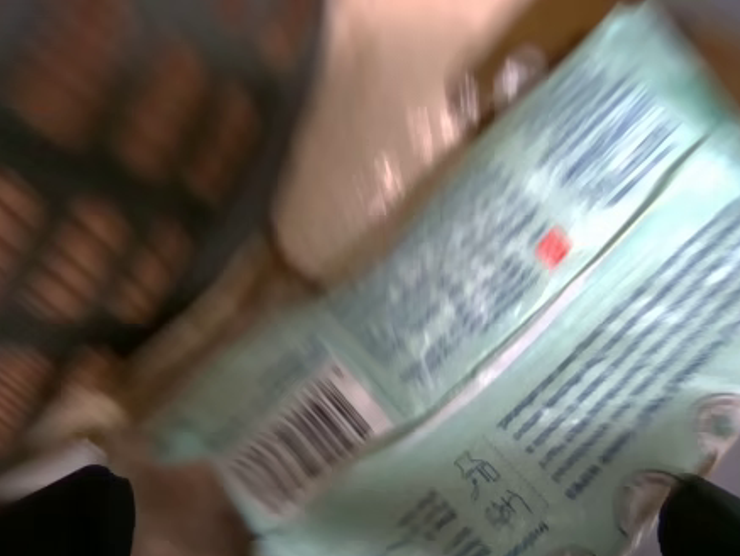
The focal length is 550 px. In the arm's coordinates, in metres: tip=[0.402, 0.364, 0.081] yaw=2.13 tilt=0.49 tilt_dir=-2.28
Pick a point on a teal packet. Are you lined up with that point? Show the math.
Teal packet: at (552, 355)
Going straight down, the gripper lands at: (385, 495)
Gap right in the picture ≈ 0.029 m
Gap up in the picture ≈ 0.026 m
Picture right, in the arm's axes = (cos(yaw), sin(yaw)) = (cos(2.13), sin(2.13)) = (-0.531, 0.848)
Picture up, in the arm's axes = (-sin(yaw), cos(yaw)) = (-0.848, -0.531)
Move = gap right × picture right + gap up × picture up = 0.029 × (-0.531, 0.848) + 0.026 × (-0.848, -0.531) = (-0.037, 0.011) m
New position = tip + move = (0.402, 0.364) + (-0.037, 0.011) = (0.365, 0.375) m
Distance to move = √((-0.037)² + 0.011²) = 0.039 m
Lined up (within 0.02 m)? 0.039 ≥ 0.02, so no
